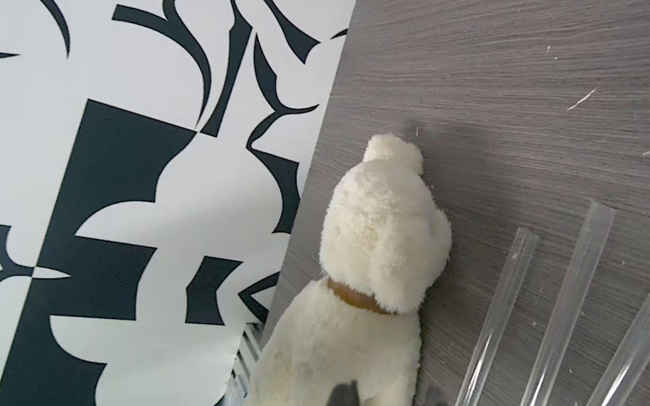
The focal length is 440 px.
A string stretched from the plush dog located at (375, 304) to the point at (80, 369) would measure 497 mm.
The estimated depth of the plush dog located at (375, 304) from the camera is 350 mm.
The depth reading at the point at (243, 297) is 749 mm.
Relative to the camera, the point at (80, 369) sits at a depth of 676 mm.
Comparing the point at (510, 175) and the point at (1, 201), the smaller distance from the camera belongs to the point at (510, 175).
